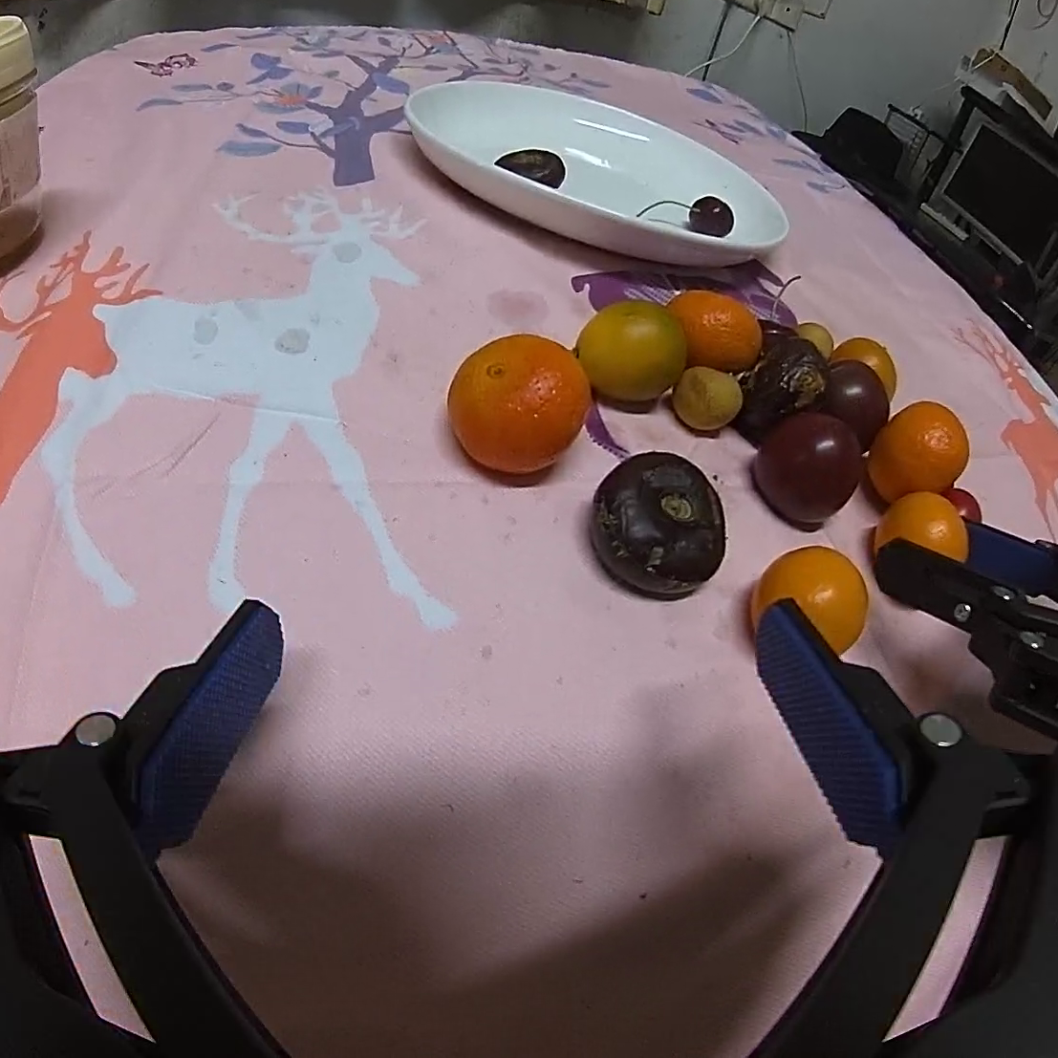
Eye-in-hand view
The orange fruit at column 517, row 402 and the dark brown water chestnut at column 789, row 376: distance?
Best guess: 4.3 inches.
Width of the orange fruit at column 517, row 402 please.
roughly 1.7 inches
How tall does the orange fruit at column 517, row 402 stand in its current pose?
Its top is 1.2 inches up.
